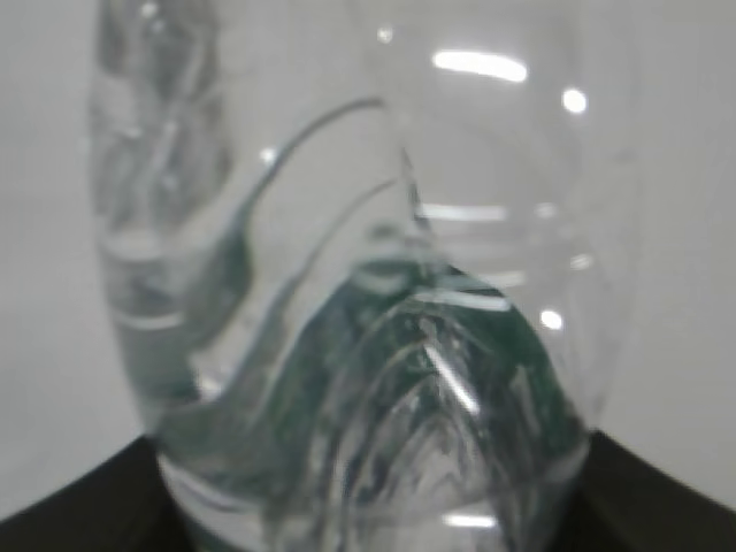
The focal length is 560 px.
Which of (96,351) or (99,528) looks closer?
(99,528)

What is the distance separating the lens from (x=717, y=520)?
6.3cm

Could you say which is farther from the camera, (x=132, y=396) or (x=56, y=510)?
(x=132, y=396)

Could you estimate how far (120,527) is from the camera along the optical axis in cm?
6.3

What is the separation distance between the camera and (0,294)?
22.1 centimetres

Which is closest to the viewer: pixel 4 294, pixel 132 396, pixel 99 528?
pixel 99 528

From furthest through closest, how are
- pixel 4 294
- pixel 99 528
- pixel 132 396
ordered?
pixel 132 396, pixel 4 294, pixel 99 528

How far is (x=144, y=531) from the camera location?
0.062 metres

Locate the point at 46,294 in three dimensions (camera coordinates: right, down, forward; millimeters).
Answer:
(-136, 17, 239)

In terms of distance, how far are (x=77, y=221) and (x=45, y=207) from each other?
0.053 ft

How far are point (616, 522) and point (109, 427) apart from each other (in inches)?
9.99

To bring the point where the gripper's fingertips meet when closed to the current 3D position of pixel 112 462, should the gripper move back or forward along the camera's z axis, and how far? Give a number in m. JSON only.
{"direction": "back", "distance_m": 0.043}

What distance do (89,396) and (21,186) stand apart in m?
0.095

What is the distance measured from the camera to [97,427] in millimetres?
257

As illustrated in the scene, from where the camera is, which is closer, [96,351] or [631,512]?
[631,512]

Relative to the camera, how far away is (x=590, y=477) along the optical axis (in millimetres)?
73

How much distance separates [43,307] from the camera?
0.237 metres

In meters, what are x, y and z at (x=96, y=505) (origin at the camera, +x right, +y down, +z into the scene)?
(-0.033, 0.030, 0.068)

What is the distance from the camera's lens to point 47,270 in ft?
0.789

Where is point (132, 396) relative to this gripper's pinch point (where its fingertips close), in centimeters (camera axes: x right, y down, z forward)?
(-11.2, 4.2, 15.0)

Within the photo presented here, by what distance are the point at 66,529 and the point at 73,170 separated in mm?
229

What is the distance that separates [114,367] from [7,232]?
78 millimetres

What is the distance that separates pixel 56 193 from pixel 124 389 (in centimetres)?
9.6

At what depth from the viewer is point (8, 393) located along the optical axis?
220 millimetres

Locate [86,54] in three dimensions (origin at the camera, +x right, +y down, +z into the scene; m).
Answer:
(-0.134, -0.095, 0.269)

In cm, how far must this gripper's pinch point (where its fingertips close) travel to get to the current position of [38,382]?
17.6

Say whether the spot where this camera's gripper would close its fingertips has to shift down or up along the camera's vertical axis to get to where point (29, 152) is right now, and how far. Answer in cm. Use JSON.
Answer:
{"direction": "up", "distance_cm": 6.8}
